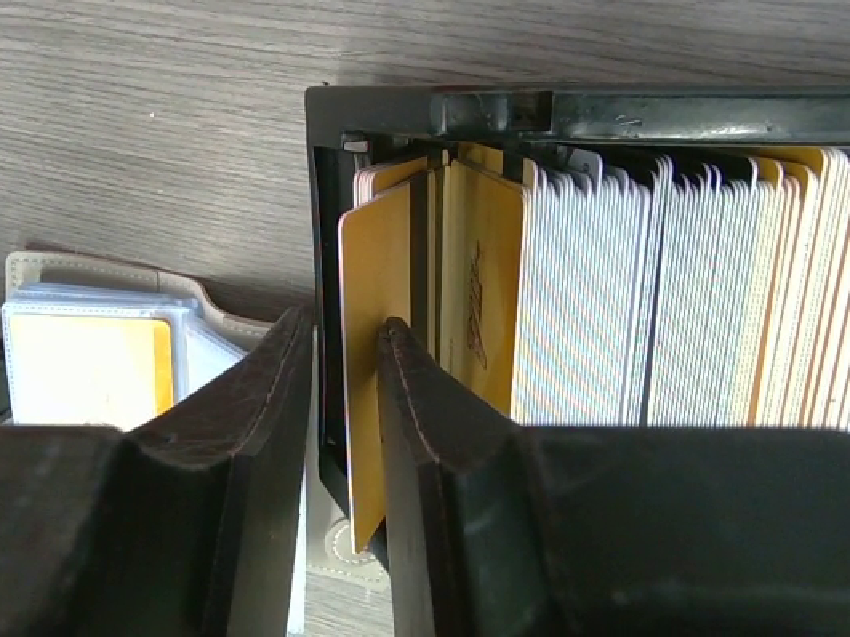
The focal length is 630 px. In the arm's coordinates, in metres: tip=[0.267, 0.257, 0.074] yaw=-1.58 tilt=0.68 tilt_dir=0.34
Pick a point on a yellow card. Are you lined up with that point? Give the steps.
Yellow card: at (373, 232)
Where the gripper would land if it went straight down: (347, 319)
Gap right in the picture ≈ 0.009 m
Gap up in the picture ≈ 0.026 m
Picture right, in the arm's axes = (cos(yaw), sin(yaw)) = (cos(-1.58), sin(-1.58)) = (-0.009, -1.000)
Picture up, in the arm's axes = (-sin(yaw), cos(yaw)) = (1.000, -0.009)
Move = gap right × picture right + gap up × picture up = 0.009 × (-0.009, -1.000) + 0.026 × (1.000, -0.009) = (0.026, -0.009) m
New position = tip + move = (0.267, 0.257) + (0.026, -0.009) = (0.293, 0.248) m
Distance to move = √(0.026² + (-0.009)²) = 0.028 m
Lined up (within 0.02 m)? 0.028 ≥ 0.02, so no
